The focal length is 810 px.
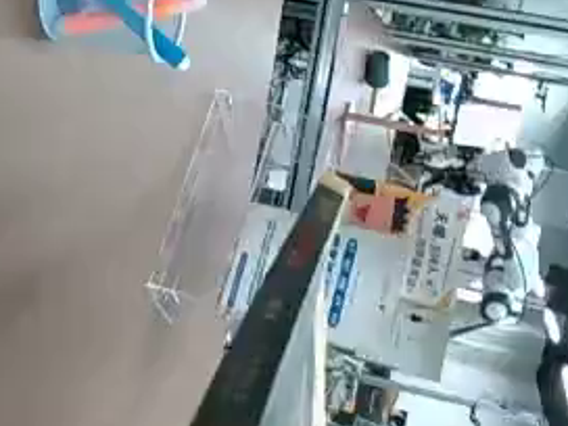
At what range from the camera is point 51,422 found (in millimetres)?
850

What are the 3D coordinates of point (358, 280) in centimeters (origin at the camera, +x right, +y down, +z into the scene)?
(10.4, 9.7, 113.4)

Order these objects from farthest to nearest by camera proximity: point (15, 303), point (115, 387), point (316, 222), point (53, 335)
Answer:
1. point (115, 387)
2. point (53, 335)
3. point (15, 303)
4. point (316, 222)

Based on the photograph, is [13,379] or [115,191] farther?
[115,191]

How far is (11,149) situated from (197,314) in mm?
701

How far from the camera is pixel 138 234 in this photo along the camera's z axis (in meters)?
1.010

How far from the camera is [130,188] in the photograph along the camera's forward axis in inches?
37.47

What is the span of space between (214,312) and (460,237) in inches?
18.91

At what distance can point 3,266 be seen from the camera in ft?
2.305

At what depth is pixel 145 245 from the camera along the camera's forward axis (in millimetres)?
1042

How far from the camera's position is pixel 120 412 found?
1.062 metres

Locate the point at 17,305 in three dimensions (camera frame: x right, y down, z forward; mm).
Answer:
(-245, 86, 739)

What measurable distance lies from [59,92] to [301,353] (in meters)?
0.634

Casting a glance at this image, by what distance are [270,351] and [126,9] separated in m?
0.587

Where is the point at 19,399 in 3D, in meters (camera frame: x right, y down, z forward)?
(-0.257, 0.182, 0.771)

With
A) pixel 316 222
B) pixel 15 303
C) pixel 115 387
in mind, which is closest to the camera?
pixel 316 222

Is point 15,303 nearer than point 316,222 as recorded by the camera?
No

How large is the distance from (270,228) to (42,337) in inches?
17.13

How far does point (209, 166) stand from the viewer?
124.3 cm

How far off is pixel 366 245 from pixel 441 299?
135mm

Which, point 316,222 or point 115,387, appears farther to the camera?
point 115,387

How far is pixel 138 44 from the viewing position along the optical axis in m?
0.699

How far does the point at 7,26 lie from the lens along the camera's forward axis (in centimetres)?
64.5
